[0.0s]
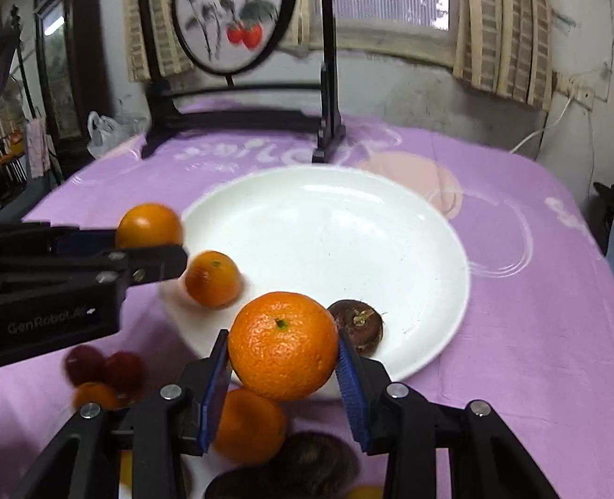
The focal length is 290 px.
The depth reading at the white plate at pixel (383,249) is 261 mm.
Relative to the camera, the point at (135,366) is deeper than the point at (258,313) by 54 mm.
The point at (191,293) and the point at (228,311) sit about 32 mm from each other.
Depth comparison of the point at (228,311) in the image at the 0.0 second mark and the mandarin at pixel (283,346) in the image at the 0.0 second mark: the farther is the point at (228,311) in the image at the 0.0 second mark.
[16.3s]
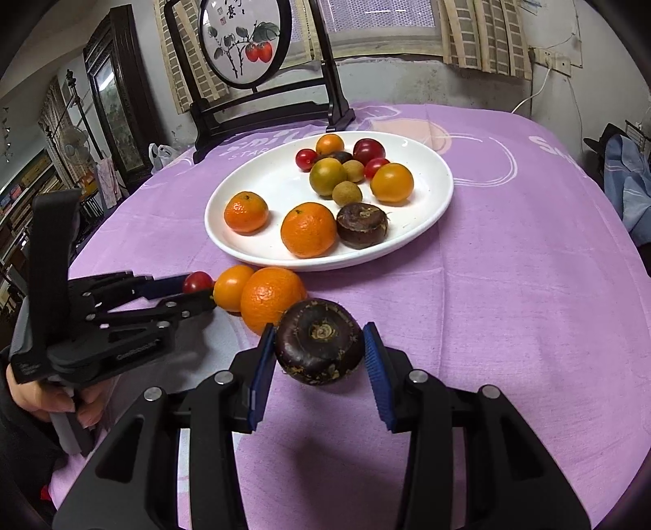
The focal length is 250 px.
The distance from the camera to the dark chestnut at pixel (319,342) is 107 mm.
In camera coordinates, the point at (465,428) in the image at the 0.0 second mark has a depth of 60 mm.
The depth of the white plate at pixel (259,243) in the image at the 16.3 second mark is 224 mm.
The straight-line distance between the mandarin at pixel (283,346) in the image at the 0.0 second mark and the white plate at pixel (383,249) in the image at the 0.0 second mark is 186 mm.
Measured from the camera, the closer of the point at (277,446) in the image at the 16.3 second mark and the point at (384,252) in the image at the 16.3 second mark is the point at (277,446) in the image at the 16.3 second mark.
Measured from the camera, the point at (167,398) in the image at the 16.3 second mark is 63 mm away.
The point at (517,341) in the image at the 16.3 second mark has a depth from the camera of 117 mm.
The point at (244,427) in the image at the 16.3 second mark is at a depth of 62 mm.
